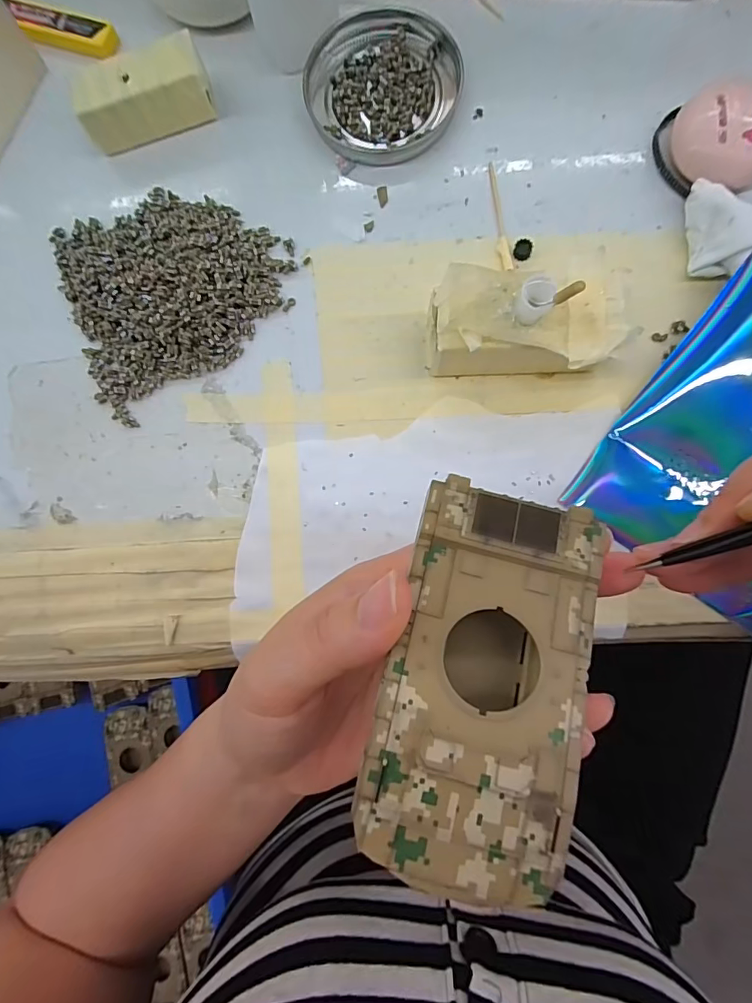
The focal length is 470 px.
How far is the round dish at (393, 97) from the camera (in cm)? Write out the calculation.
Edges: (302, 85), (463, 85)
Physical span ≈ 8.3 cm
Span in pixels = 463 - 302 = 161 px
Distance from the camera = focal length · physical span / span in pixels = 470 · 8.3 / 161 = 24.2 cm
